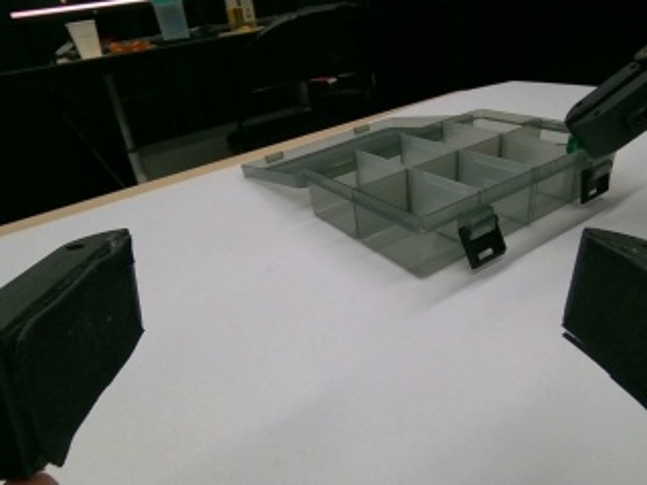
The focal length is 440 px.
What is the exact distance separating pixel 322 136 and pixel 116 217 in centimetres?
30.3

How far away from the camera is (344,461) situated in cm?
16.3

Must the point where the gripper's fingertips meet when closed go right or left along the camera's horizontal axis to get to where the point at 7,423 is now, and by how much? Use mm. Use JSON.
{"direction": "left", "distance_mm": 49}

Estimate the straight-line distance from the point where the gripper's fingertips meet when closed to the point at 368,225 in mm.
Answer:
182

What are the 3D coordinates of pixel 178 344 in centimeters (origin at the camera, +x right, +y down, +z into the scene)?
(-7.7, 5.4, 23.3)

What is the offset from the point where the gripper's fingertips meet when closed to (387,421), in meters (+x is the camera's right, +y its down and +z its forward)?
(0.016, 0.070, 0.064)

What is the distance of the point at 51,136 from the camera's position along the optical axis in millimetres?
1430

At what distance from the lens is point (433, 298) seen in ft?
0.796

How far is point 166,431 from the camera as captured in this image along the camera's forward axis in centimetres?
18.4

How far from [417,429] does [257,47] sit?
1059 mm

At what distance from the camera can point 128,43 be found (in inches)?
48.77

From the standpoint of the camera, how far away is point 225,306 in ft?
0.848

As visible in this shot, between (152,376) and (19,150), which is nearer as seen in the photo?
(152,376)

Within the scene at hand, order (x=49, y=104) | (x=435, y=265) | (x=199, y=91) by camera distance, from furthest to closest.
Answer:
(x=199, y=91)
(x=49, y=104)
(x=435, y=265)

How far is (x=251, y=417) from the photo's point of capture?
0.610 feet

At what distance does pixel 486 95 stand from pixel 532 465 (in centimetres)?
59.4

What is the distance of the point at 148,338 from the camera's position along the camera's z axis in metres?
0.240

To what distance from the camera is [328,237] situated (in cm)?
31.9

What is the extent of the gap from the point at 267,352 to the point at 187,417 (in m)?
0.048

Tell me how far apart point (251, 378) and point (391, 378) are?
0.065m

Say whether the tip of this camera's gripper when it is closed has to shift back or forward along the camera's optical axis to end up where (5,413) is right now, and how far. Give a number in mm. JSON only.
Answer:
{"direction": "back", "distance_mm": 57}

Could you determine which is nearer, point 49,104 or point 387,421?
point 387,421

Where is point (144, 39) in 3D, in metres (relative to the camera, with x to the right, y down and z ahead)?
(-0.533, -0.605, 1.298)

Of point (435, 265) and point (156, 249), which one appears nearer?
point (435, 265)

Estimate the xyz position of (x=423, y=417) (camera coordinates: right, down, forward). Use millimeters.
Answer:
(40, 70, 176)

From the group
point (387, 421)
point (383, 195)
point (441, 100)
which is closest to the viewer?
point (387, 421)

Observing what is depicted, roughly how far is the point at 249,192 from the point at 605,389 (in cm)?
31.9
